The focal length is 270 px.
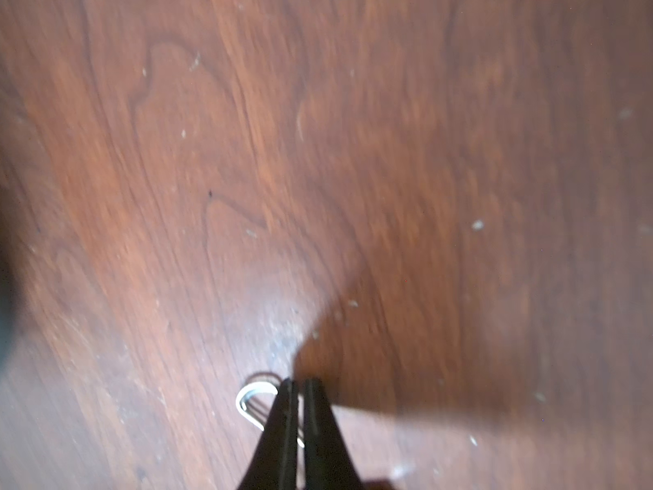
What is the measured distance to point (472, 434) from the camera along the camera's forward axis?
89 mm

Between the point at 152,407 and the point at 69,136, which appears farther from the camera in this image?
the point at 152,407

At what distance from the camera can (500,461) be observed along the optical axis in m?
0.090

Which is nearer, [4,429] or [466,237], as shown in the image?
[466,237]

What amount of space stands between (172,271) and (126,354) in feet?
0.179

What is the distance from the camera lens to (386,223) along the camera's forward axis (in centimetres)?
7.7

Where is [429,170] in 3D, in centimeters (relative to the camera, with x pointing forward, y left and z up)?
(7.1, -2.5, 1.7)

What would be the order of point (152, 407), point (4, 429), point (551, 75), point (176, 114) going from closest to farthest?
1. point (551, 75)
2. point (176, 114)
3. point (152, 407)
4. point (4, 429)

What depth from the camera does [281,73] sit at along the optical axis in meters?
0.071

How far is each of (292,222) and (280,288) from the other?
2.1cm

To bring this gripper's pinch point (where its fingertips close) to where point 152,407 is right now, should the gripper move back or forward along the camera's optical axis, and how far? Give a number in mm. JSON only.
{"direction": "forward", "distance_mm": 31}

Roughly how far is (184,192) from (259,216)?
0.092 feet

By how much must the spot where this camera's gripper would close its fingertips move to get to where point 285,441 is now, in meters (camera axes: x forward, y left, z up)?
(-0.029, 0.003, 0.005)

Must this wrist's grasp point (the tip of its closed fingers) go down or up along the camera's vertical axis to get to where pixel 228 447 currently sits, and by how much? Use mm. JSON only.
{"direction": "down", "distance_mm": 35}

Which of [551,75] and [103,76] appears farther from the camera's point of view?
[103,76]

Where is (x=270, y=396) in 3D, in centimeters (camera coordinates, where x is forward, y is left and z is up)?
(10.4, 2.2, -5.4)

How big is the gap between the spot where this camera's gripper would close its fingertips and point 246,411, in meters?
0.033

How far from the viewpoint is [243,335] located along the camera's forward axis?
0.326 feet

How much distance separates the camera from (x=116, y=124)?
0.086 metres

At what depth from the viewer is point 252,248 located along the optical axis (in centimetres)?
8.8

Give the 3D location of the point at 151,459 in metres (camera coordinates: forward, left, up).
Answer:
(0.140, 0.094, -0.106)

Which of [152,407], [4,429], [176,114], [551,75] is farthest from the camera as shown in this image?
[4,429]

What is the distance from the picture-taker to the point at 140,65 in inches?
3.10

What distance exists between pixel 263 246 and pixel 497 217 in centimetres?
6.4

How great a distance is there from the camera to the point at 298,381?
99 mm

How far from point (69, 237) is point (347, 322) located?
0.119 metres

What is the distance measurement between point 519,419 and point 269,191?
0.312 feet
